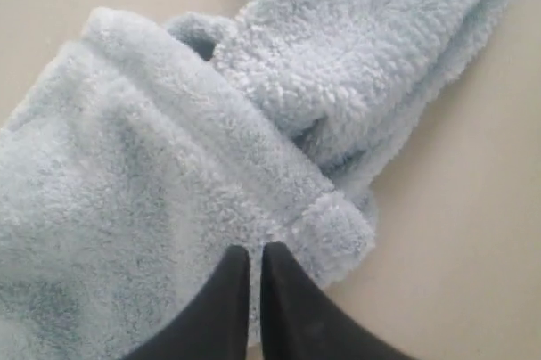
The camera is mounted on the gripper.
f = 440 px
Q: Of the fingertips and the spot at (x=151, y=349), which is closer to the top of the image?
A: the fingertips
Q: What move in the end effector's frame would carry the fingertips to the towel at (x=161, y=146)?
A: left: 3.4 centimetres / up: 2.9 centimetres / forward: 4.5 centimetres
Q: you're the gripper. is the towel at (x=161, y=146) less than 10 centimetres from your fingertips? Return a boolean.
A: true
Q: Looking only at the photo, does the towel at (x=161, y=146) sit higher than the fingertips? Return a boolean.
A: true
